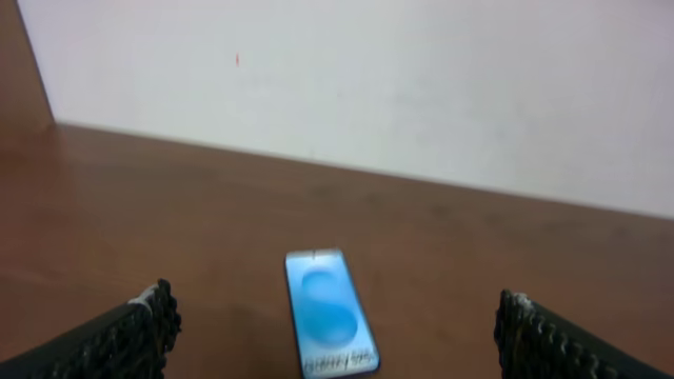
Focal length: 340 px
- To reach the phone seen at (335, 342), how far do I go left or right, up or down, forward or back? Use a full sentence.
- The arm brings its fingertips to the phone seen at (335, 342) by translating the gripper 4 millimetres left, 207 millimetres down and 161 millimetres forward.
